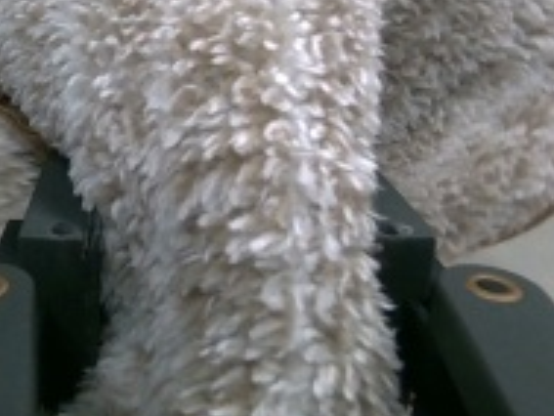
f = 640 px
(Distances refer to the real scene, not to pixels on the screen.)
Kindly provide the distance between the point at (89, 177) and the point at (206, 83).

roughly 1.9 cm

Give me the range from the camera to the point at (206, 83).

Depth: 7.3 cm.

Could you estimate how far the point at (470, 4) is from the camera?

Approximately 9.0 cm.

Estimate the camera's range to the point at (51, 39).

About 7.7 cm from the camera.

